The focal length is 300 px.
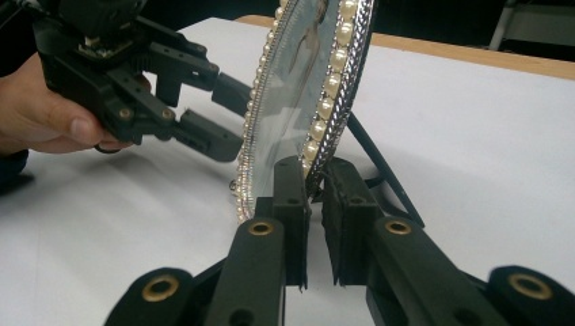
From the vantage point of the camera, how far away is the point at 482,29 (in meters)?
1.365

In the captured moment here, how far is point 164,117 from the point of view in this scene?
171mm

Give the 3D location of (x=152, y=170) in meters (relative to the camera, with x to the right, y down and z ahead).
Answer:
(-0.119, 0.007, 0.261)

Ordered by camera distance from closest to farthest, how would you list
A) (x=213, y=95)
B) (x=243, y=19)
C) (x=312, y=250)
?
(x=312, y=250)
(x=213, y=95)
(x=243, y=19)

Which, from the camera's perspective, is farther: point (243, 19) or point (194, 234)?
point (243, 19)

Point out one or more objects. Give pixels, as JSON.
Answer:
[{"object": "dark strut", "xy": [380, 169]}]

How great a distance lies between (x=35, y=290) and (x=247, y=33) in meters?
0.447

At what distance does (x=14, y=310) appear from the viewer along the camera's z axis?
17.6 centimetres

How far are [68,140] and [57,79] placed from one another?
0.068 meters

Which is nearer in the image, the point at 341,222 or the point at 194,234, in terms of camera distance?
the point at 341,222

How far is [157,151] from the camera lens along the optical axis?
280 mm

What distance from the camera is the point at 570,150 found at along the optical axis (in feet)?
0.788

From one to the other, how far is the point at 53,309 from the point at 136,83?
5.65 inches

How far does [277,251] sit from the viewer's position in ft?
0.199

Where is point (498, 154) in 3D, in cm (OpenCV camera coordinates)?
(17.5, -0.7, 24.2)

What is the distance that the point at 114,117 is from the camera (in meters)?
0.165

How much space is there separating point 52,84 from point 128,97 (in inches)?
1.90

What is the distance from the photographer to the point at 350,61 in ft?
0.299
